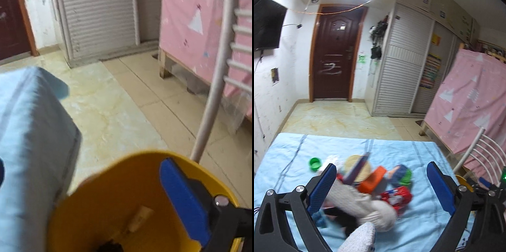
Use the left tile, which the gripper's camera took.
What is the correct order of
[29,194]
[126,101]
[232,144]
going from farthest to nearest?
[126,101], [232,144], [29,194]

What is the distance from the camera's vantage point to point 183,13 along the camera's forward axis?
1.124m

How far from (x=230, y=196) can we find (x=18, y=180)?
0.248 metres

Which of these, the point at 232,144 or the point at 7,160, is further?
the point at 232,144

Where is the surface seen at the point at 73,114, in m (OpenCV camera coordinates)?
(-0.365, -0.079, 1.346)

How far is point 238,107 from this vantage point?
0.974 m

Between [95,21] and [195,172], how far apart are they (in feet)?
5.720

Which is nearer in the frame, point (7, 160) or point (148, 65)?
point (7, 160)

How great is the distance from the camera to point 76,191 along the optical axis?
24.5cm

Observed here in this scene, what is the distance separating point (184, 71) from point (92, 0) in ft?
3.302

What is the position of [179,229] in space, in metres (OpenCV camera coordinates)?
(0.120, 0.213, 0.365)

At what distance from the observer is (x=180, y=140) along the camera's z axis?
1.165m

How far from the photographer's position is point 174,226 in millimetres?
374

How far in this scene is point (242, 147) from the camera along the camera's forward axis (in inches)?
42.35

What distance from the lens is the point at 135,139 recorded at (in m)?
1.177

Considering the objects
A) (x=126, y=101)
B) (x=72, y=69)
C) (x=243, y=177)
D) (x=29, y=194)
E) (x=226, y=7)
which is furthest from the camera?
(x=72, y=69)

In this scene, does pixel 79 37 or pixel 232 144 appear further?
pixel 79 37

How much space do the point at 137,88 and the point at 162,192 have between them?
50.47 inches

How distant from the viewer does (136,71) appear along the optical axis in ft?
5.705

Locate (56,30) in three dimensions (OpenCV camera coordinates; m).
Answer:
(-0.713, -1.024, 1.858)

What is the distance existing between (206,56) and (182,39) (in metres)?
0.234

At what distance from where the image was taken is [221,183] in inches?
9.57

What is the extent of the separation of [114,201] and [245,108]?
914mm
